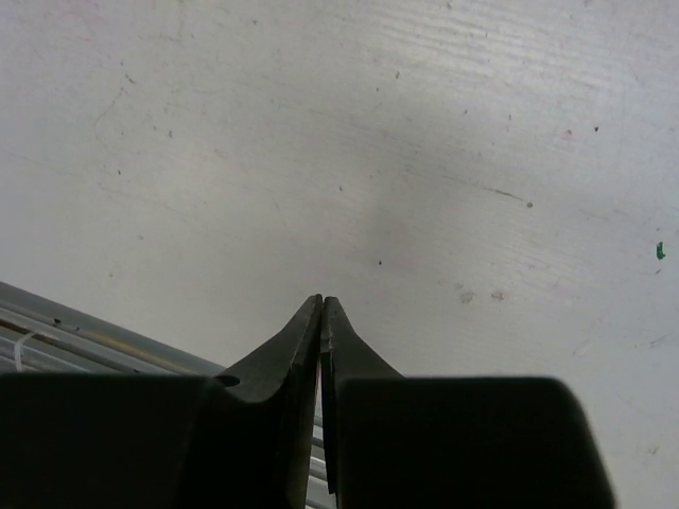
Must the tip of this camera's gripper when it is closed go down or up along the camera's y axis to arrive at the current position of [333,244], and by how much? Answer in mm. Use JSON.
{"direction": "up", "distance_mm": 25}

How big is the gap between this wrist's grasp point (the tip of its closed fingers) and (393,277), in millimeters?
79

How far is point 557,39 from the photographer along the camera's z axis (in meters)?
0.169

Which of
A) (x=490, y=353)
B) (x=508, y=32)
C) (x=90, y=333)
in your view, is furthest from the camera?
(x=90, y=333)

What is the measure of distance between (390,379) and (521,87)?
7.14 inches

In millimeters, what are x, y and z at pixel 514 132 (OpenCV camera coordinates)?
(78, -57, 184)

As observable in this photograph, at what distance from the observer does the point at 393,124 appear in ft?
0.636

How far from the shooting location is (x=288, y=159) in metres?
0.210

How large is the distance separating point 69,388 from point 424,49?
18.9 cm

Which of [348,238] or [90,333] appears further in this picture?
[90,333]

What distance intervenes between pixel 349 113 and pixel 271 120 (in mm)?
40

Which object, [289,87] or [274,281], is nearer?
[289,87]

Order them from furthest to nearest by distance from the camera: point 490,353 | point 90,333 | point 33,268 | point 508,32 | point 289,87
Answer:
point 90,333 → point 33,268 → point 490,353 → point 289,87 → point 508,32

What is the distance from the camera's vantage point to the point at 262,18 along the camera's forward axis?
0.622 feet

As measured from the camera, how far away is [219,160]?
21.8 centimetres

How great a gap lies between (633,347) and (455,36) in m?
0.173

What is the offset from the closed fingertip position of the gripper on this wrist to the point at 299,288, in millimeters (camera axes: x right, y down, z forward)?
(-16, -1, 85)

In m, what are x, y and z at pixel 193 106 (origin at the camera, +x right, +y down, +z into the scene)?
(-0.075, -0.079, 0.211)

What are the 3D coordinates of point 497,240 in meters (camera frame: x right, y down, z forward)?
(0.077, -0.010, 0.202)

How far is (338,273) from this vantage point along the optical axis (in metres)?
0.226

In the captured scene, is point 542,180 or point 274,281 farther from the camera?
point 274,281

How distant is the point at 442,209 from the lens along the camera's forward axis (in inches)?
7.97

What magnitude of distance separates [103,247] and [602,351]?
0.945ft

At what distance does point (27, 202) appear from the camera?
10.00 inches

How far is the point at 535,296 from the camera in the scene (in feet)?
0.681

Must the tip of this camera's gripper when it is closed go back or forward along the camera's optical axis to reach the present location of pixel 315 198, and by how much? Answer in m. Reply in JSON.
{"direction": "forward", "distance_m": 0.065}

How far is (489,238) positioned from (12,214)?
287 mm
